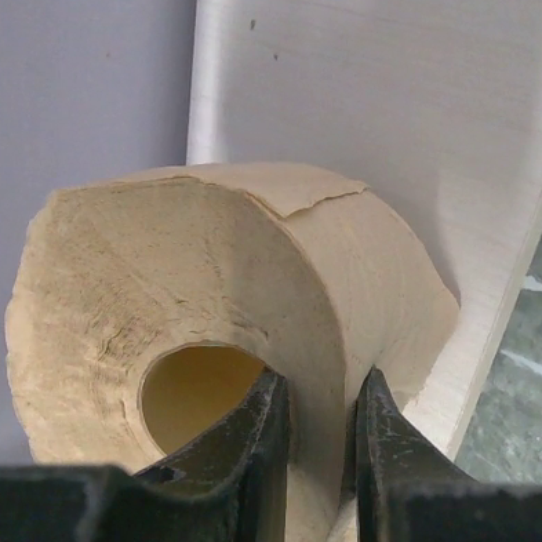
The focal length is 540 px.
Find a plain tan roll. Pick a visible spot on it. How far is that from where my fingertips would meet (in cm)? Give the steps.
Where the fingertips would meet: pixel (357, 382), depth: about 14.9 cm
Plain tan roll: pixel (163, 276), depth: about 13.1 cm
Forward = object depth - fingertip depth = 13.1 - 14.9 = -1.8 cm
Right of the fingertips: about -4.7 cm
Down from the fingertips: about -2.8 cm
Distance = sqrt(forward^2 + right^2 + down^2) = sqrt((-1.8)^2 + (-4.7)^2 + (-2.8)^2) = 5.8 cm
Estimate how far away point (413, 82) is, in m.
0.206
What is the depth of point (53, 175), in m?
0.271
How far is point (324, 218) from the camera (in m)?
0.135
